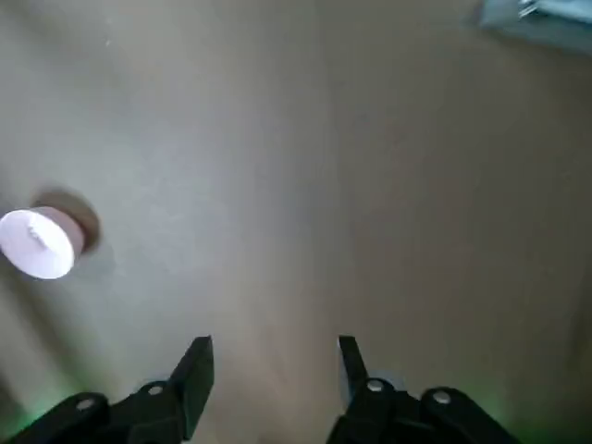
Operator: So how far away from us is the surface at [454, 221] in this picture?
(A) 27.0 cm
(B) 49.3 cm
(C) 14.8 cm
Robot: (B)
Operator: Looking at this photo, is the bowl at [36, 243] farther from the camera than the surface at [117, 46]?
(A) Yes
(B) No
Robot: (A)
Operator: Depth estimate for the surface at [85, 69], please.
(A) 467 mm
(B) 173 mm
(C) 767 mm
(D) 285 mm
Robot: (A)
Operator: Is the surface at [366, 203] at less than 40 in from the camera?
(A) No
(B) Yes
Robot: (B)
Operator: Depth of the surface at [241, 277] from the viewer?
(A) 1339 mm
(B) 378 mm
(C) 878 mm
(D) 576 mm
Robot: (D)
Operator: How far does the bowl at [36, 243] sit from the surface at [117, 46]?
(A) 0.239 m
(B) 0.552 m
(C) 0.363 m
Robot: (C)
